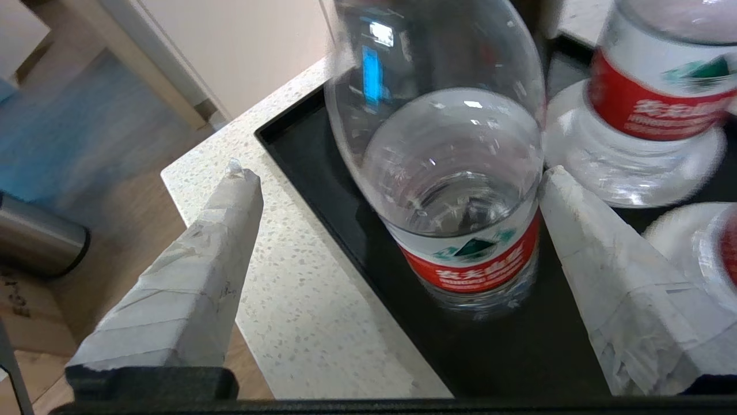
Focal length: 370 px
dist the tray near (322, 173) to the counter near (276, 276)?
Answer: 8.4 cm.
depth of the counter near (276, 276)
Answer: 25.4 cm.
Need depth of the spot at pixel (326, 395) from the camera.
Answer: 21.8 cm.
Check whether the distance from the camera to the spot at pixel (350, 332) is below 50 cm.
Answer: Yes.
